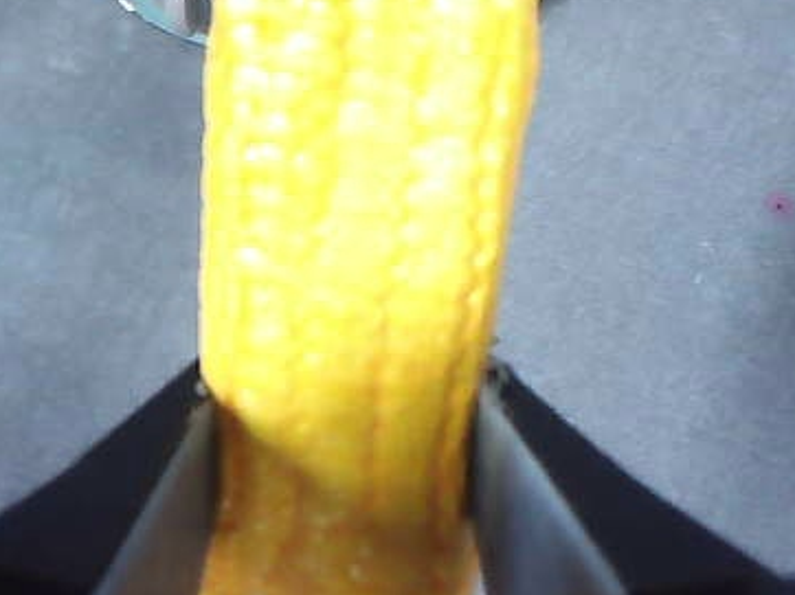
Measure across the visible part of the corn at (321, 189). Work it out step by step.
Actual span ≈ 3.5 cm
Opposite edges: (202, 183), (509, 199)
Span in the image = sqrt((509 - 202)^2 + (199 - 183)^2) = 307 px
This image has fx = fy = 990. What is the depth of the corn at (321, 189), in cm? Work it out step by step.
Depth = focal length * actual span / span in the image = 990 * 3.5 / 307 = 11.3 cm
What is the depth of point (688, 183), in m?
0.408
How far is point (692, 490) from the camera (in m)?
0.357
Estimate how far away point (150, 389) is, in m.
0.411
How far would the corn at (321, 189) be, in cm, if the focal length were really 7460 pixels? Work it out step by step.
Depth = focal length * actual span / span in the image = 7460 * 3.5 / 307 = 85.0 cm
